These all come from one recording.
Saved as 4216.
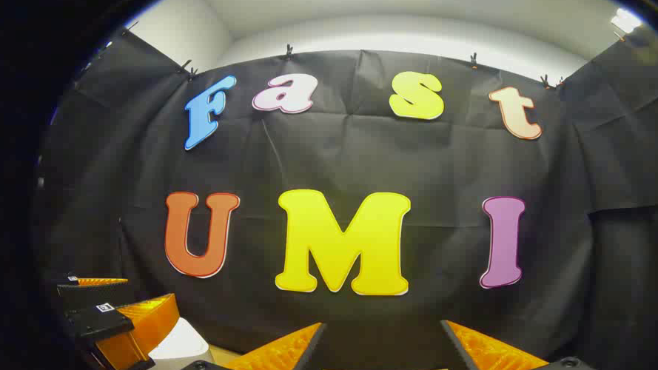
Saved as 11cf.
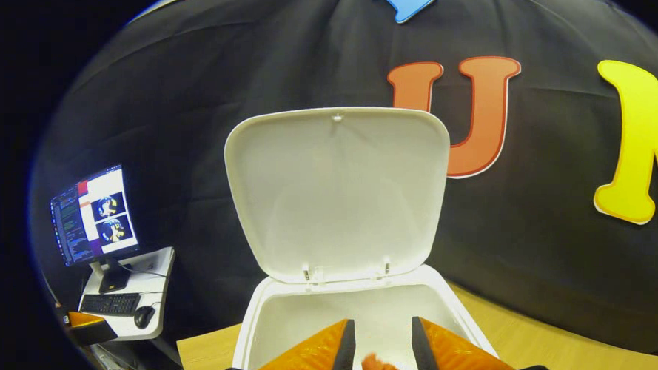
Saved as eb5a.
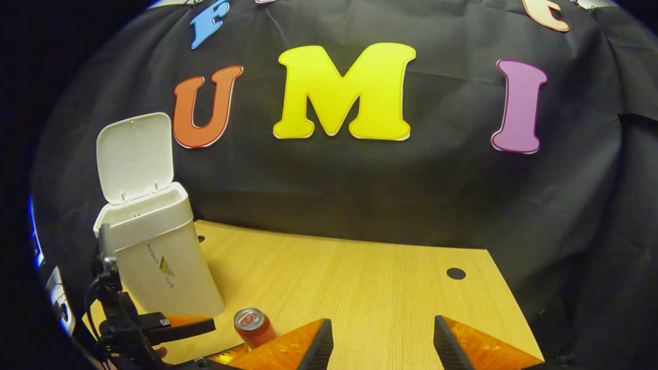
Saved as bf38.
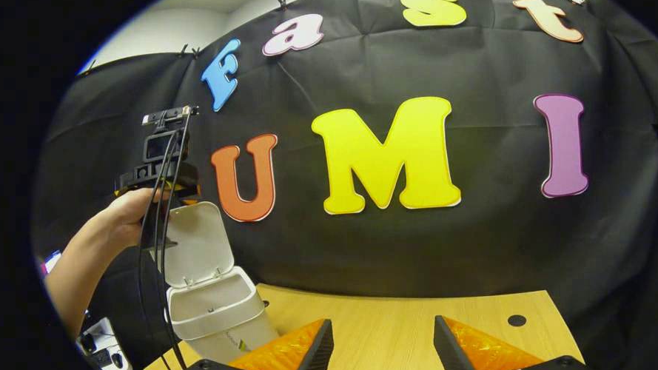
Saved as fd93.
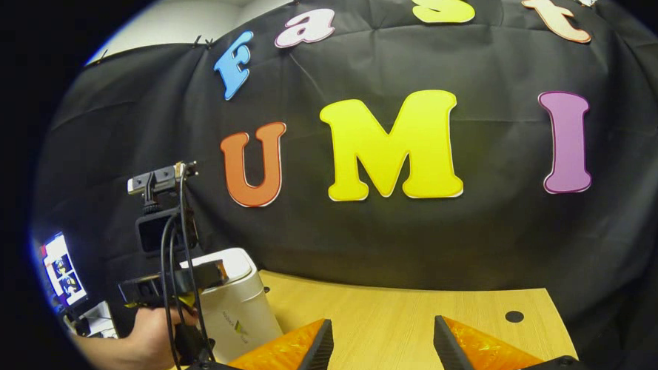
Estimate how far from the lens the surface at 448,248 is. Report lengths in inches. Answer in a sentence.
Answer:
I'd say 21.0 inches.
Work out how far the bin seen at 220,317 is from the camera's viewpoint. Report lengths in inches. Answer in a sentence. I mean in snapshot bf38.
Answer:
It's about 12.7 inches away.
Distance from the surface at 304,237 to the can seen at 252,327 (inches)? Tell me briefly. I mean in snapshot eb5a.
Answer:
18.5 inches
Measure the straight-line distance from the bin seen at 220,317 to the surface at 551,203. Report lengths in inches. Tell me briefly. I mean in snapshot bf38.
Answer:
approx 30.2 inches
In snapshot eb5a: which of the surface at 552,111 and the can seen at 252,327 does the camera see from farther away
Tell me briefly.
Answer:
the surface at 552,111
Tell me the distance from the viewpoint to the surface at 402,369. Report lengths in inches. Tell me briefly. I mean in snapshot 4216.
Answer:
19.0 inches from the camera.
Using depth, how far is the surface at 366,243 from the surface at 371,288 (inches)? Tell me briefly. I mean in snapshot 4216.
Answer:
About 5.2 inches apart.
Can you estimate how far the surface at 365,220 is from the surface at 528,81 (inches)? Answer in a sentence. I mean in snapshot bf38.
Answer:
That's roughly 24.6 inches.
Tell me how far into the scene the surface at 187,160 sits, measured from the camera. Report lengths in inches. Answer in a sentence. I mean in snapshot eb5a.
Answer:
The depth is 27.0 inches.
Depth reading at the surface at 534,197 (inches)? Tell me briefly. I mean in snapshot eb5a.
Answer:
19.0 inches.
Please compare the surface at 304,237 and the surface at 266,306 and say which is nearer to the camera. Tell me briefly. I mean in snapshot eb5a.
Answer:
The surface at 266,306.
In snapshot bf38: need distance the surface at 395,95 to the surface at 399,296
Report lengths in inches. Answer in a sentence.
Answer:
The distance is about 25.6 inches.
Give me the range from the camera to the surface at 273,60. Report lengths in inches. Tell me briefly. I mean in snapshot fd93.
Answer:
Close to 29.2 inches.
